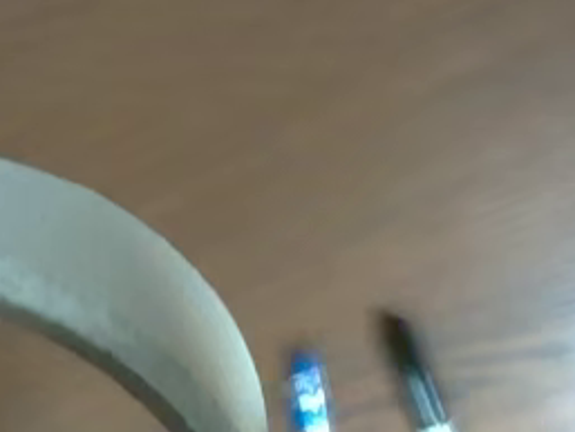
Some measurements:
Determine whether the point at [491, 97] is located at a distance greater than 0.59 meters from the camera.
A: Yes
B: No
B
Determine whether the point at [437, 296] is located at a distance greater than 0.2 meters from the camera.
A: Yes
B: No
A
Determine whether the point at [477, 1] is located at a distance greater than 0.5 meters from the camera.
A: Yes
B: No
B
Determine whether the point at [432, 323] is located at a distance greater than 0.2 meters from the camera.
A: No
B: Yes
B
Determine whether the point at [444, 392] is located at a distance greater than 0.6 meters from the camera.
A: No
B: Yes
A
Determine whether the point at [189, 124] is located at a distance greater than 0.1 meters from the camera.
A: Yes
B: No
A
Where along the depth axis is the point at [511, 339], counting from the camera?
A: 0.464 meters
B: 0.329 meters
B
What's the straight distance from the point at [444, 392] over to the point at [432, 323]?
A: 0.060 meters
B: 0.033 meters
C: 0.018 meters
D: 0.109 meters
B
